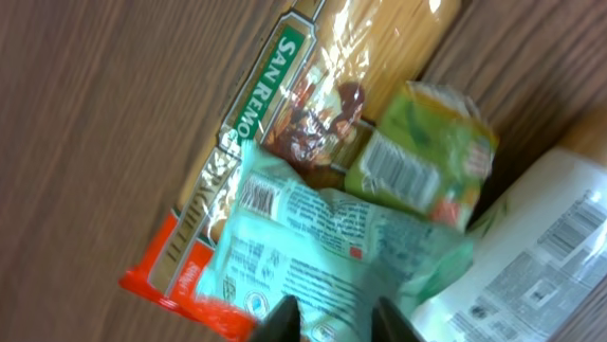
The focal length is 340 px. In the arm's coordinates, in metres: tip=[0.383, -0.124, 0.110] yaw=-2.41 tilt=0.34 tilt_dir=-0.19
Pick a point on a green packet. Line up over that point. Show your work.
Green packet: at (418, 173)
Where the gripper would land: (359, 253)
Gap right in the picture ≈ 0.024 m
Gap up in the picture ≈ 0.031 m
Picture right, in the arm's axes = (cos(yaw), sin(yaw)) = (cos(-2.41), sin(-2.41)) = (-0.744, -0.668)
Picture up, in the arm's axes = (-sin(yaw), cos(yaw)) = (0.668, -0.744)
Move = gap right · picture right + gap up · picture up = 0.024 · (-0.744, -0.668) + 0.031 · (0.668, -0.744) = (0.003, -0.039) m
Goal = tip + move = (0.383, -0.124) + (0.003, -0.039) = (0.386, -0.163) m
Length of the move = √(0.003² + (-0.039)²) = 0.039 m
Lined up already (within 0.02 m)? 0.039 ≥ 0.02, so no
